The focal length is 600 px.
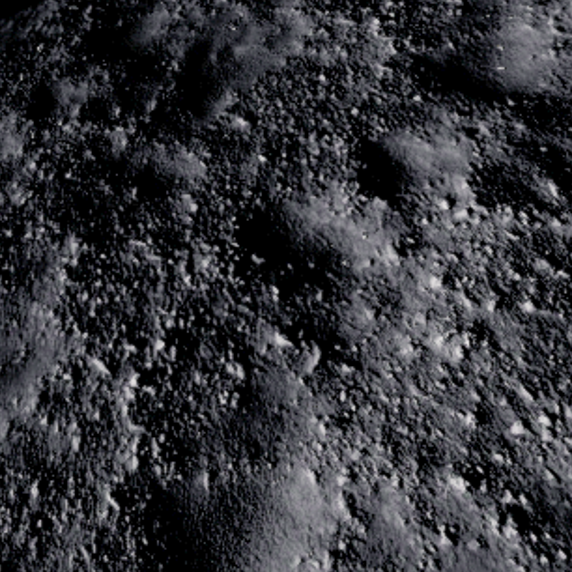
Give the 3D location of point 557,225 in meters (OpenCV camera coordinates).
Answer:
(1.70, -0.41, 3.99)

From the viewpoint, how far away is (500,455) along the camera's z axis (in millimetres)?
3346

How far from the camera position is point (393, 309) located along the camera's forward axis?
3.97 meters

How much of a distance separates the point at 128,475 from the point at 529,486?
223 cm

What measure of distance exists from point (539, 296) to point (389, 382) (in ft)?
3.35

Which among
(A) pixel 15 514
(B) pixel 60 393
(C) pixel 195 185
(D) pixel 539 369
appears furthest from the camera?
(C) pixel 195 185

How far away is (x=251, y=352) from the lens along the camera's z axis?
405 cm

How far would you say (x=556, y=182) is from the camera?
4.17m

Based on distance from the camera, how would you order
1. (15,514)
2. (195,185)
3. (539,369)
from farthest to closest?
(195,185)
(15,514)
(539,369)

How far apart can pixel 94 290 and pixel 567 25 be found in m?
4.45

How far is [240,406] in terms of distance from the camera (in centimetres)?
386

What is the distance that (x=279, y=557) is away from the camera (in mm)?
3338

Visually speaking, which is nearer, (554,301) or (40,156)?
(554,301)

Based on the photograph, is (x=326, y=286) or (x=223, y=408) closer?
(x=223, y=408)

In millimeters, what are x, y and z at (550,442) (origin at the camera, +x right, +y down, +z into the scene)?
(1308, 758, 3319)

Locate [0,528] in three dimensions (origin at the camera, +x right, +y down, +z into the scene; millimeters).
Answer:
(-1792, 1487, 3764)

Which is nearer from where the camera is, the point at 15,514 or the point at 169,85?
the point at 15,514

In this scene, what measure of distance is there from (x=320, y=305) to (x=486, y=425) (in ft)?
4.04

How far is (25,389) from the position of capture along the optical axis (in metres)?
4.29

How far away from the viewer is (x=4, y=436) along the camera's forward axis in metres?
4.11

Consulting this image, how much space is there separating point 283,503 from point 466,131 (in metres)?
2.99

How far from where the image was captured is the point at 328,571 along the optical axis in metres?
3.25

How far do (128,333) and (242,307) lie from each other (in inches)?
34.4
